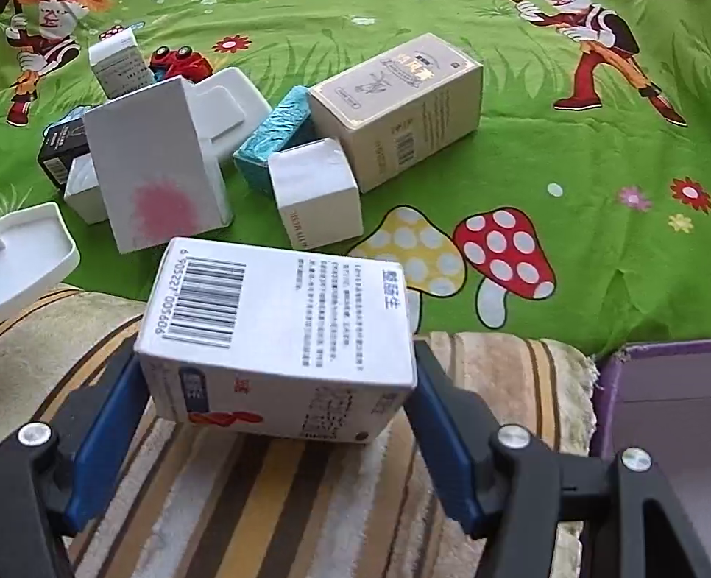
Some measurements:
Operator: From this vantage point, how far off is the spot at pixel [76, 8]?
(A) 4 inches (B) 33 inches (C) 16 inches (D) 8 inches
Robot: (C)
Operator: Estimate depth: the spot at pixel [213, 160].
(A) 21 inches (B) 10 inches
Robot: (B)
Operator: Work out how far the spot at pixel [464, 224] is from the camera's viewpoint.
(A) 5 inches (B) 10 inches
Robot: (B)
